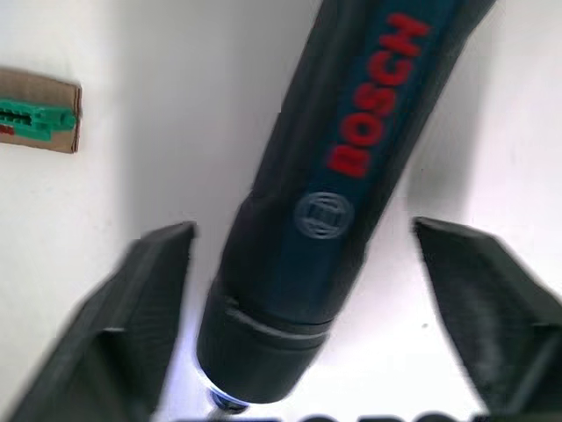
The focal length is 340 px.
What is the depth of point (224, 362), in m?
0.09
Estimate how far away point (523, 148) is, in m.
0.11
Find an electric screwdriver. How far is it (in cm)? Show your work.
Pixel: (379, 57)
Edge pixels: (263, 157), (380, 215)
Size in the image = √((380 − 263)² + (215 − 157)²) = 131 px
Real size ≈ 3.2 cm
Distance from the camera = focal length × real size ÷ size in the image = 340 × 3.2 ÷ 131 = 8.3 cm
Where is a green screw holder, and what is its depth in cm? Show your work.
Pixel: (26, 119)
Edge pixels: (34, 138), (39, 104)
Size in the image = √((39 − 34)² + (138 − 104)²) = 34 px
Real size ≈ 1.2 cm
Distance from the camera = focal length × real size ÷ size in the image = 340 × 1.2 ÷ 34 = 12.0 cm
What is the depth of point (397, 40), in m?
0.07
